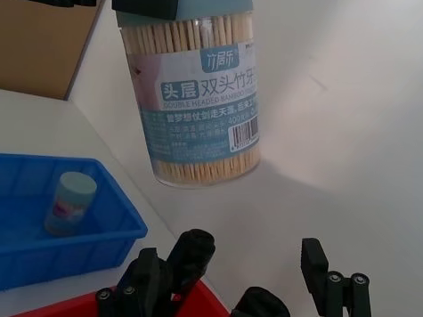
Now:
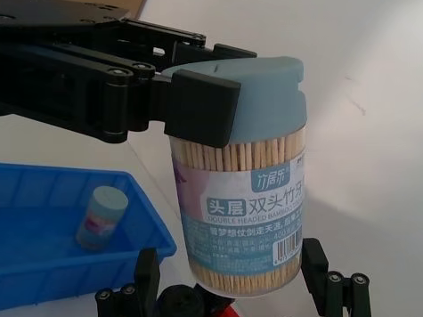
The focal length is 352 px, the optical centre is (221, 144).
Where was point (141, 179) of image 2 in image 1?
[110, 167]
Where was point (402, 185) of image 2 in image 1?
[361, 156]
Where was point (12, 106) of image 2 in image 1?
moved
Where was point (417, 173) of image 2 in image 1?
[374, 144]
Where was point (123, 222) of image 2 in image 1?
[93, 208]
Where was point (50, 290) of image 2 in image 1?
[18, 275]
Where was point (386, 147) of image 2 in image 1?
[346, 121]
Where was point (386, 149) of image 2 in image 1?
[345, 123]
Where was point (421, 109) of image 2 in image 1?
[376, 84]
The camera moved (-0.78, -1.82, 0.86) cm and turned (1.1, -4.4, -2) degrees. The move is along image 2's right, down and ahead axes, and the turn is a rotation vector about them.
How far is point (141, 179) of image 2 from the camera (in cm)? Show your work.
In image 1: (110, 167)
Lens distortion: small
Corrected for the turn = (110, 167) rotated by (-1.1, 4.4, 2) degrees = (138, 170)
Parallax in y = 170 - 179 = -9 px, too small to triangulate
Depth by eye ≈ 72.1 cm
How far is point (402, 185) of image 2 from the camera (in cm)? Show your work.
In image 1: (361, 156)
Lens distortion: small
Corrected for the turn = (361, 156) rotated by (-1.1, 4.4, 2) degrees = (393, 169)
Parallax in y = 169 - 185 = -16 px
Pixels from centre = 169 - 144 = 25 px
Depth = (focal length · move down - pixels from centre · move ahead) / parallax = (352 · (-1.82) - 25 · 0.86) / (-16) = (-640.64 - 21.5) / (-16) = -662.14 / (-16) = 41.4 cm
